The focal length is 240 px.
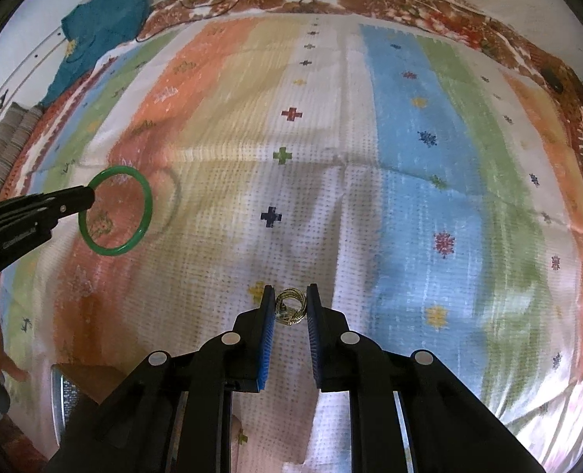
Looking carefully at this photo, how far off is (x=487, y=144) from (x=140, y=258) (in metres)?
0.393

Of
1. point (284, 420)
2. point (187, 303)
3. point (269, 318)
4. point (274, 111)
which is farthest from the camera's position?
point (274, 111)

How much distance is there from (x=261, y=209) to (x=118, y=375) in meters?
0.200

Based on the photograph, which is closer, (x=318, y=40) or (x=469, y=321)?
(x=469, y=321)

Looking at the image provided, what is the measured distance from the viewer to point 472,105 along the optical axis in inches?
8.89

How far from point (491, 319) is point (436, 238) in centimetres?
9.1

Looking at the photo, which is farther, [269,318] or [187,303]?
[187,303]

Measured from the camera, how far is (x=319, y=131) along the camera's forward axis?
0.206 meters

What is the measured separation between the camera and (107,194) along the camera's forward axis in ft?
0.687

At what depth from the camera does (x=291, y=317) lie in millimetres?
114

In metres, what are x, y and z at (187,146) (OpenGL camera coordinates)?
(-0.105, 0.091, -0.215)

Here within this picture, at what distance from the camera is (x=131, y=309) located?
16.6cm

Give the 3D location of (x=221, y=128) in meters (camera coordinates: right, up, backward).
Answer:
(-0.071, 0.109, -0.218)

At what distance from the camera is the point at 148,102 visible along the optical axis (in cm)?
25.5

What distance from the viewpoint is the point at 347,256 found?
16.7 cm

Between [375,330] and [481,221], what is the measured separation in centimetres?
14.3

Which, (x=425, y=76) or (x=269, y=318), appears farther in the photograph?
(x=425, y=76)

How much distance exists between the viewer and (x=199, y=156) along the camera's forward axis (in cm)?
20.9

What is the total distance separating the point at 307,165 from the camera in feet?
0.632

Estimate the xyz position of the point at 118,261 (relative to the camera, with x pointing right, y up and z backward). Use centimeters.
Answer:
(-16.4, -2.3, -18.3)

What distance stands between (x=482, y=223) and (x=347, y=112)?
17.0cm

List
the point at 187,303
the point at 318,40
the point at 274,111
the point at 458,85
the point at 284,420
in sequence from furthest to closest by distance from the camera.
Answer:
the point at 318,40 → the point at 458,85 → the point at 274,111 → the point at 187,303 → the point at 284,420

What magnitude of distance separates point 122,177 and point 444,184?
13.15 inches
